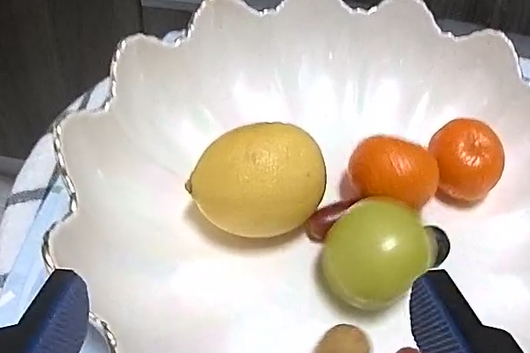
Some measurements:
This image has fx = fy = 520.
Q: From this view, does the lemon appear narrower than 130mm?
1. Yes
2. No
A: 1.
Q: The spot occupied by the lemon seen at (x=256, y=181) is where the white scalloped bowl seen at (x=210, y=323) needs to end up; what move in the camera's left/right, up/down and forward/back directions gets it there?
1. right: 20mm, up: 63mm and forward: 2mm
2. left: 20mm, up: 63mm and forward: 2mm
3. right: 20mm, down: 63mm and forward: 2mm
4. left: 20mm, down: 63mm and forward: 2mm
A: 1.
